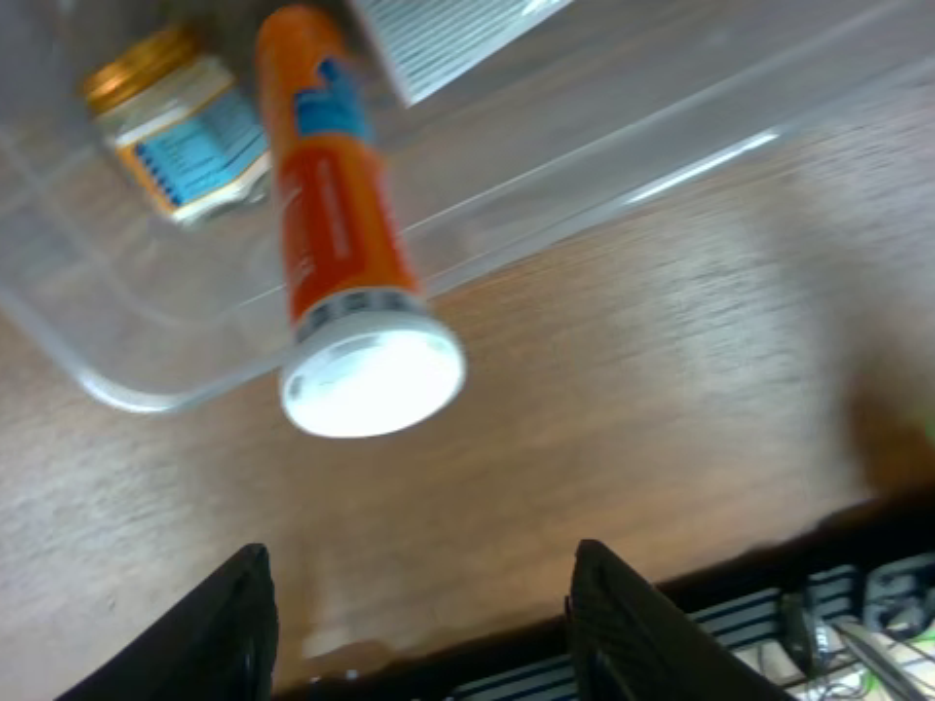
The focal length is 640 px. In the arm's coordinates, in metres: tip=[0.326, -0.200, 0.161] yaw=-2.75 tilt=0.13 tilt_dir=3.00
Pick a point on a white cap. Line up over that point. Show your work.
White cap: at (373, 372)
Spot straight below the gripper: (403, 431)
Gap right in the image ≈ -0.006 m
Gap up in the image ≈ 0.015 m
Image right, in the arm's axes = (cos(yaw), sin(yaw)) = (cos(-2.75), sin(-2.75)) = (-0.924, -0.382)
Image up, in the arm's axes = (-sin(yaw), cos(yaw)) = (0.382, -0.924)
Move = gap right * image right + gap up * image up = -0.006 * (-0.924, -0.382) + 0.015 * (0.382, -0.924) = (0.011, -0.012) m
New position = tip + move = (0.326, -0.200) + (0.011, -0.012) = (0.337, -0.212) m
Length of the move = sqrt(0.011^2 + (-0.012)^2) = 0.016 m
Lined up already (within 0.02 m)? 0.016 < 0.02, so yes
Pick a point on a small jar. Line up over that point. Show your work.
Small jar: at (174, 110)
Spot straight below the gripper: (403, 431)
Gap right in the image ≈ -0.056 m
Gap up in the image ≈ 0.047 m
Image right, in the arm's axes = (cos(yaw), sin(yaw)) = (cos(-2.75), sin(-2.75)) = (-0.924, -0.382)
Image up, in the arm's axes = (-sin(yaw), cos(yaw)) = (0.382, -0.924)
Move = gap right * image right + gap up * image up = -0.056 * (-0.924, -0.382) + 0.047 * (0.382, -0.924) = (0.070, -0.022) m
New position = tip + move = (0.326, -0.200) + (0.070, -0.022) = (0.396, -0.222) m
Length of the move = sqrt(0.070^2 + (-0.022)^2) = 0.073 m
Lined up already (within 0.02 m)? 0.073 >= 0.02, so no
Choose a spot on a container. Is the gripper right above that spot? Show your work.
Container: at (641, 88)
Spot straight below the gripper: (403, 431)
Gap right in the image ≈ 0.099 m
Gap up in the image ≈ 0.045 m
Image right, in the arm's axes = (cos(yaw), sin(yaw)) = (cos(-2.75), sin(-2.75)) = (-0.924, -0.382)
Image up, in the arm's axes = (-sin(yaw), cos(yaw)) = (0.382, -0.924)
Move = gap right * image right + gap up * image up = 0.099 * (-0.924, -0.382) + 0.045 * (0.382, -0.924) = (-0.074, -0.079) m
New position = tip + move = (0.326, -0.200) + (-0.074, -0.079) = (0.252, -0.279) m
Length of the move = sqrt((-0.074)^2 + (-0.079)^2) = 0.108 m
Lined up (within 0.02 m)? 0.108 >= 0.02, so no
